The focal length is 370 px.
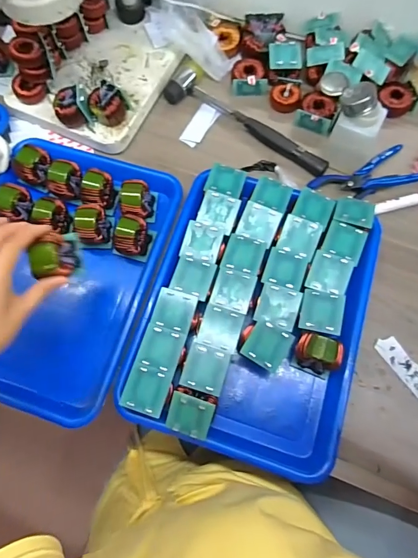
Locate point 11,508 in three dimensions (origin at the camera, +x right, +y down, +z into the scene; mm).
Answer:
(-533, 617, 997)

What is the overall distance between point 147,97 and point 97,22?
154 millimetres

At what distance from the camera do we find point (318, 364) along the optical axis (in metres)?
0.42

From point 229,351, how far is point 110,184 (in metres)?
0.27

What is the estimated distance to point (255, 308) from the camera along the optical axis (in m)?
0.42

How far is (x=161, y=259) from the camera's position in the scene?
1.509 ft

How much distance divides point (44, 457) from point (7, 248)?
0.97 metres

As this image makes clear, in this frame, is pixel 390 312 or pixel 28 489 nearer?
pixel 390 312

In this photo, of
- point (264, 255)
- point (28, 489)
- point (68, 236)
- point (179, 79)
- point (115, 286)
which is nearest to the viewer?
point (68, 236)

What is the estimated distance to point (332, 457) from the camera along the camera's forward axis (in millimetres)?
387

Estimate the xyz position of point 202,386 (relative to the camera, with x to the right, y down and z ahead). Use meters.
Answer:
(-0.007, 0.114, 0.391)

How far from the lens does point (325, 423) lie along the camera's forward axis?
16.15 inches

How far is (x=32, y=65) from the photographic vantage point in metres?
0.50

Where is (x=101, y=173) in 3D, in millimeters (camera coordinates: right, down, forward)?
(-137, -134, 471)

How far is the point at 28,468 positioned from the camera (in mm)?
1045

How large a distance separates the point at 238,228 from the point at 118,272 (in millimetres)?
171

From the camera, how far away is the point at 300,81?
0.56 metres

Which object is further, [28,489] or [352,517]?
[28,489]

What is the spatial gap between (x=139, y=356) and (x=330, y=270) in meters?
0.24

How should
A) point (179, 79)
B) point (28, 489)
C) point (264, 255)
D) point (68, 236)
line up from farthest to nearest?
point (28, 489) → point (179, 79) → point (264, 255) → point (68, 236)

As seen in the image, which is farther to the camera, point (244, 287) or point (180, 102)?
point (180, 102)

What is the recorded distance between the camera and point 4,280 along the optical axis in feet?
1.06

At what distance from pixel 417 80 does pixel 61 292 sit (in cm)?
59.7
